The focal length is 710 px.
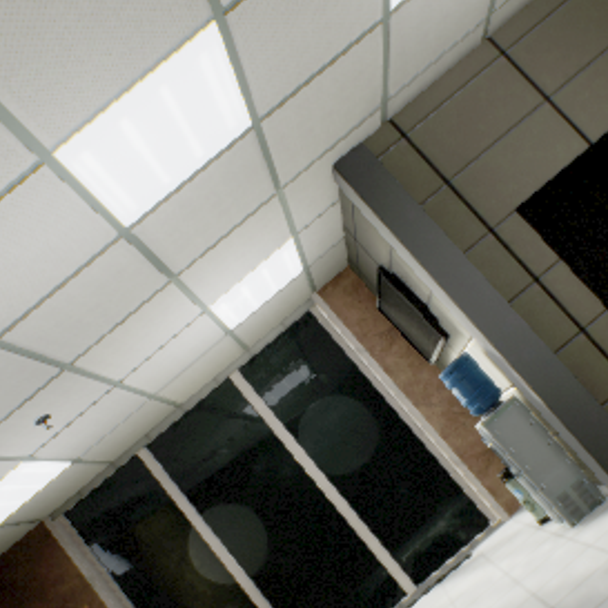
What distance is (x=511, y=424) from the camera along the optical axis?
17.7 ft

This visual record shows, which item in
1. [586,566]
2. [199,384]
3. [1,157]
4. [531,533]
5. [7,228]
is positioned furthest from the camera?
[199,384]

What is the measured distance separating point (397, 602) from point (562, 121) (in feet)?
16.8

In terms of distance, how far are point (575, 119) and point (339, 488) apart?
449cm

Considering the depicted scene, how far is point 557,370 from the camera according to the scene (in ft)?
16.7

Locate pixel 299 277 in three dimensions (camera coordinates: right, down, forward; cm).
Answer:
(-4, -23, 733)

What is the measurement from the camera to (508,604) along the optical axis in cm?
468

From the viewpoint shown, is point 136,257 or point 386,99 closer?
point 136,257

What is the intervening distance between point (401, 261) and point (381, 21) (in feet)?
6.58

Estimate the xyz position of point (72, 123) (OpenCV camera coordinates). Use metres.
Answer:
(-1.01, -0.76, 3.28)

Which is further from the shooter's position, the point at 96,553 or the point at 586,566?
the point at 96,553

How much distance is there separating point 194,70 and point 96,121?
0.55 metres

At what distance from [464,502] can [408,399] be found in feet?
4.28

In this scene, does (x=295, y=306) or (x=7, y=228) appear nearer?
(x=7, y=228)

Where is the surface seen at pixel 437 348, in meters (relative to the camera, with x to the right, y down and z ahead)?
(1.23, 0.44, 6.49)

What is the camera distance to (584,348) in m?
5.14

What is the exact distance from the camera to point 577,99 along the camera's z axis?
5.60 meters

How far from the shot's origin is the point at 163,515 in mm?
7982

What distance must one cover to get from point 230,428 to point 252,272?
2549mm

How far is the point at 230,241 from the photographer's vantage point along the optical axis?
5.45m

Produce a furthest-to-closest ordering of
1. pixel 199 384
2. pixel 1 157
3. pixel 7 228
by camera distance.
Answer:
pixel 199 384 → pixel 7 228 → pixel 1 157

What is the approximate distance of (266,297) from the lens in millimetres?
7101

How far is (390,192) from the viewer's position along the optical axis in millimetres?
5540
